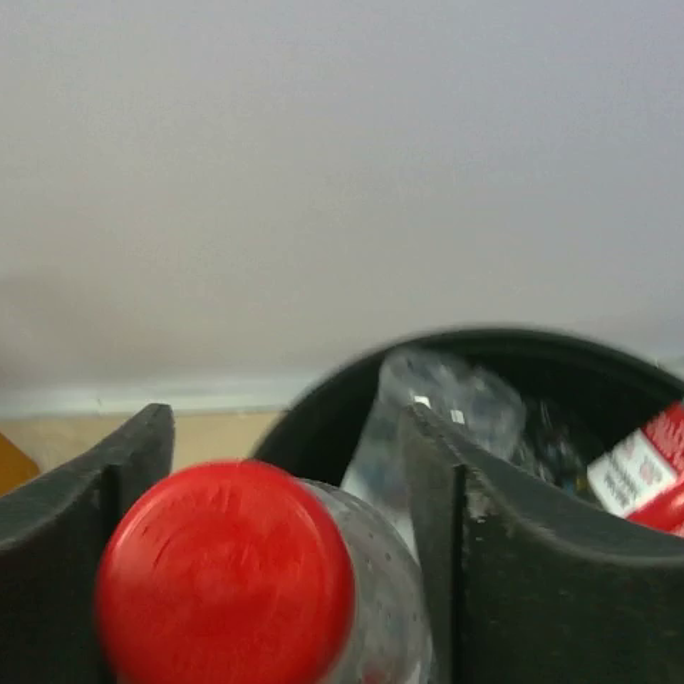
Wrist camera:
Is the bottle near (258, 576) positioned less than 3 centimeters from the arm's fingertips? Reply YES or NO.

NO

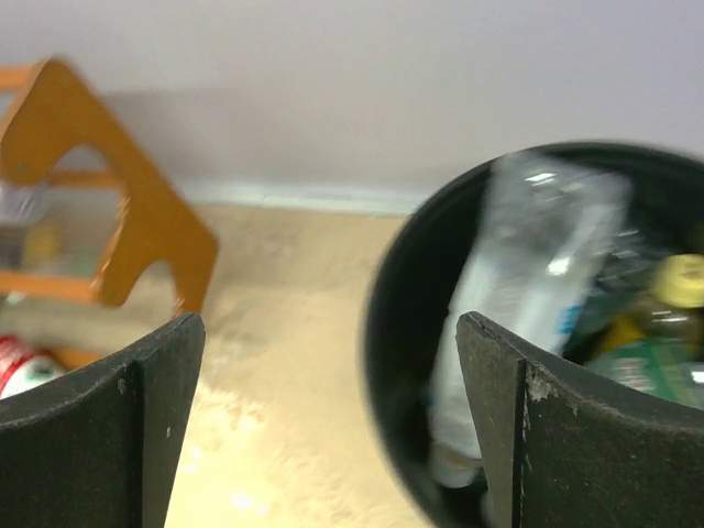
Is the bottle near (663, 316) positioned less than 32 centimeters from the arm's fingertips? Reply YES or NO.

YES

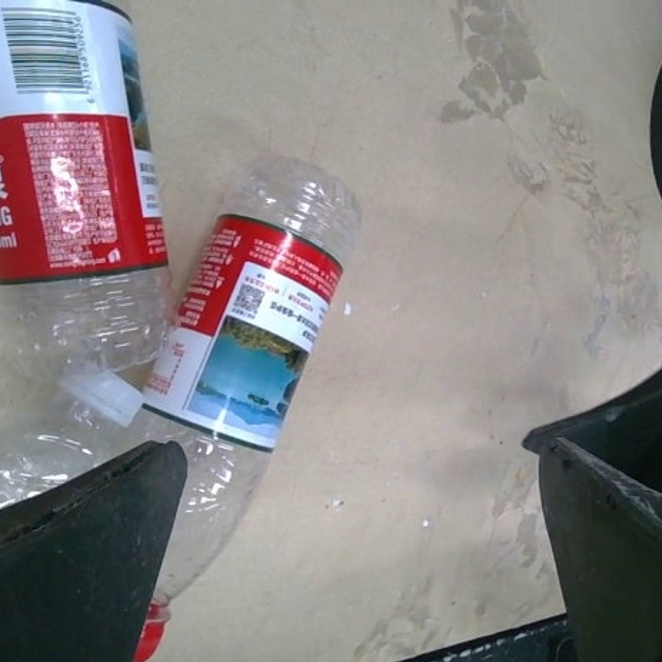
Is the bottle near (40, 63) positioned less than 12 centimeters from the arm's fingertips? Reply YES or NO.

NO

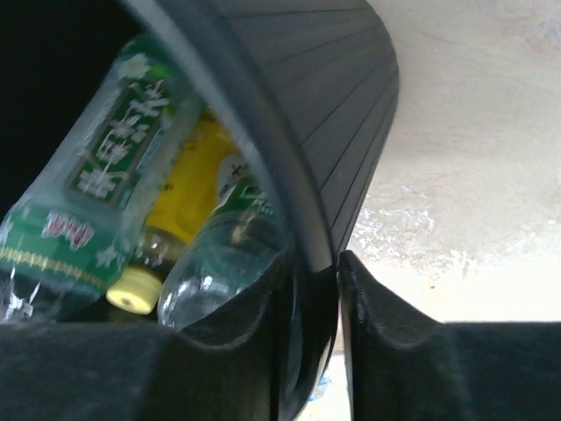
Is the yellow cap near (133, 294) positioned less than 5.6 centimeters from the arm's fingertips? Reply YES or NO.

NO

